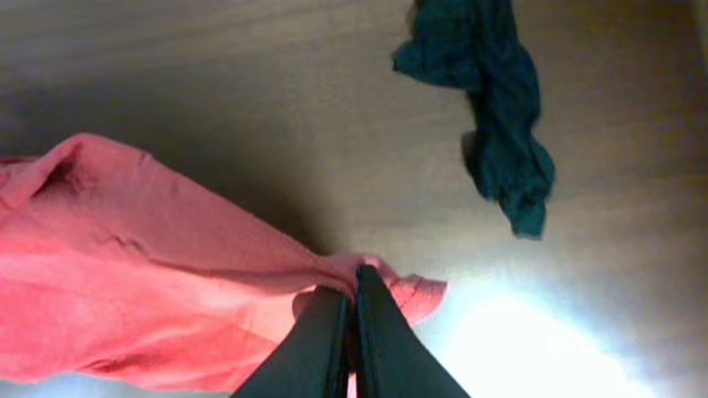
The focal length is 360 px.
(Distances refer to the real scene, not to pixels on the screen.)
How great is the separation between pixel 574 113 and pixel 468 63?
16.0 cm

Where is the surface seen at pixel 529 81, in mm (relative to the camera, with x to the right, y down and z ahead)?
(222, -145, 444)

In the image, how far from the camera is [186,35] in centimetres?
50.1

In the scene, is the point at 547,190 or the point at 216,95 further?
the point at 216,95

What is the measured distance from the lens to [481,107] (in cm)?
47.2

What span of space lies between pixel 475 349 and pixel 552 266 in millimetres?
148

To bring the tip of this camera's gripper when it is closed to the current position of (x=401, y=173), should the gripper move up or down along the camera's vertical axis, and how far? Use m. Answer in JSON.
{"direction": "up", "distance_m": 0.068}

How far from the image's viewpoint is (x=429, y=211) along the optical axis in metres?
0.475

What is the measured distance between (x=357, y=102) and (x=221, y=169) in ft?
0.676

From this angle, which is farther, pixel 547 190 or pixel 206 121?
pixel 206 121

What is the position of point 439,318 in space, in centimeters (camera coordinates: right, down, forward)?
(11.5, 15.7, 46.5)

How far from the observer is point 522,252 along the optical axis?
0.467 meters

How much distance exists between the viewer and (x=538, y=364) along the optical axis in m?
0.457

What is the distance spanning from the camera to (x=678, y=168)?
470 mm

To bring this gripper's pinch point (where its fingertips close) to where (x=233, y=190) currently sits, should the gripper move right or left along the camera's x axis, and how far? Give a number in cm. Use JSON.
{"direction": "left", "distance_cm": 15.7}

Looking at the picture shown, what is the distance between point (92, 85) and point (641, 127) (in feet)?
2.475

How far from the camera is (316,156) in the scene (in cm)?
48.5

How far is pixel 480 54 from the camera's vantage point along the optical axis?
1.520 feet

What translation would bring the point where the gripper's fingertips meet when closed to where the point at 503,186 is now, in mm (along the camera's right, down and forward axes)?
(190, -49, 349)

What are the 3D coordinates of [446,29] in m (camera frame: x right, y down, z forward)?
(0.127, -0.224, 0.474)

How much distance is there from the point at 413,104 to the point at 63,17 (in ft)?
1.678

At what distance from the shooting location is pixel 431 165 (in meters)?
0.479

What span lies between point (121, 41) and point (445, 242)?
20.86 inches

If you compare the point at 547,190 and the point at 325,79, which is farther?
the point at 325,79

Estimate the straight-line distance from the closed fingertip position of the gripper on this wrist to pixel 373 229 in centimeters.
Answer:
38.2
